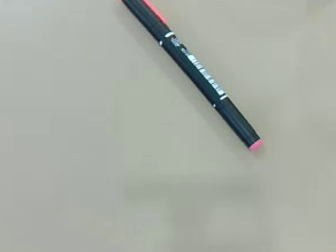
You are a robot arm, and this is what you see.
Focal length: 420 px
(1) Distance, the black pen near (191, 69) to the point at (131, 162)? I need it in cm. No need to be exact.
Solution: approx 7 cm
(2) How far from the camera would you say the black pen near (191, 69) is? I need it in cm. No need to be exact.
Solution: About 25 cm from the camera.
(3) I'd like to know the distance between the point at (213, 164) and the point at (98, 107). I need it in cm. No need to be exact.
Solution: Straight line: 8 cm.
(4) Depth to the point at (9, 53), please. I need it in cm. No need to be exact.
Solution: Roughly 28 cm.
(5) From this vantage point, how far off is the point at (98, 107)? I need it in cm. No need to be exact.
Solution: Its depth is about 26 cm.
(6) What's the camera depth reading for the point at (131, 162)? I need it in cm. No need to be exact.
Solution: Close to 25 cm.
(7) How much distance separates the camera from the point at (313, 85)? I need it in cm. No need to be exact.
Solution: The camera is 26 cm from the point at (313, 85).
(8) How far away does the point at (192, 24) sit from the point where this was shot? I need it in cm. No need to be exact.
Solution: Roughly 27 cm.
